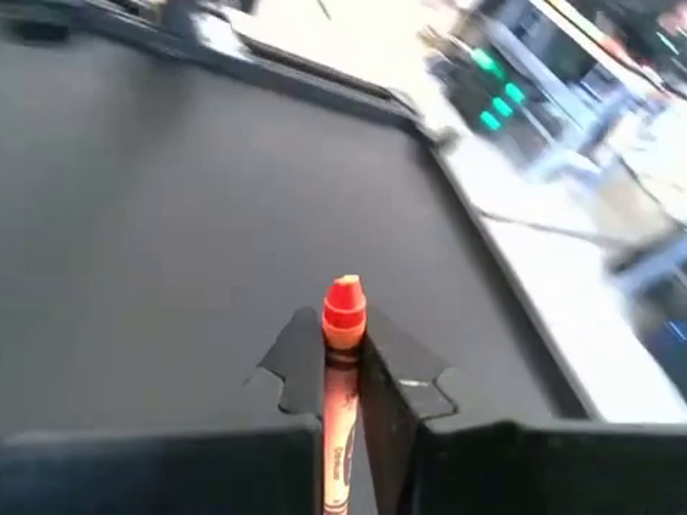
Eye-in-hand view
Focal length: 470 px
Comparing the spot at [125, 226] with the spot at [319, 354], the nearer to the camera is the spot at [319, 354].
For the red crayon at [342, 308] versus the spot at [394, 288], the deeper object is the spot at [394, 288].
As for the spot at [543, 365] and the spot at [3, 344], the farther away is the spot at [543, 365].
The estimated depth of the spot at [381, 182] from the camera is 0.569 m.
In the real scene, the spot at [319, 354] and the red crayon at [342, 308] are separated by 0.014 m, point to point.
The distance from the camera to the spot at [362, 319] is 0.098 m.
